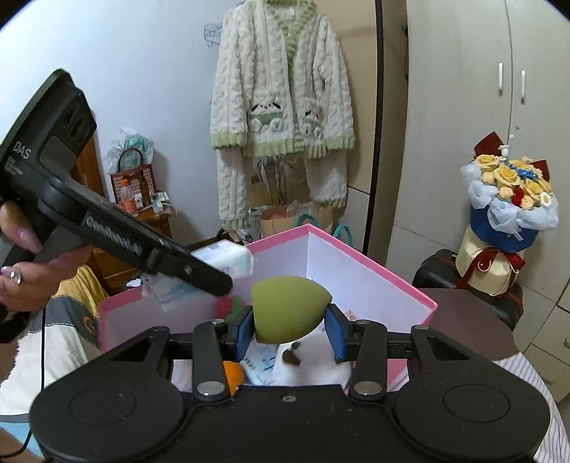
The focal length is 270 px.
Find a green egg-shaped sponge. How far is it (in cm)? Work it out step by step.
Pixel: (289, 306)
Opposite edges: (253, 313), (329, 303)
Apparent size = √((329 - 253)² + (313 - 303)²) = 77 px
Real size ≈ 4.1 cm
Depth = focal length · real size / apparent size = 270 · 4.1 / 77 = 14.4 cm
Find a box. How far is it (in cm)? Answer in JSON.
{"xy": [361, 286], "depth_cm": 31.3}
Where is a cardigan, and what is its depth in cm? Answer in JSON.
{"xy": [281, 94], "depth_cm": 79.6}
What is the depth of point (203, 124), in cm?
128.8
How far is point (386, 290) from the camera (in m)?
0.28
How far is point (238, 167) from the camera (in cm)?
93.2
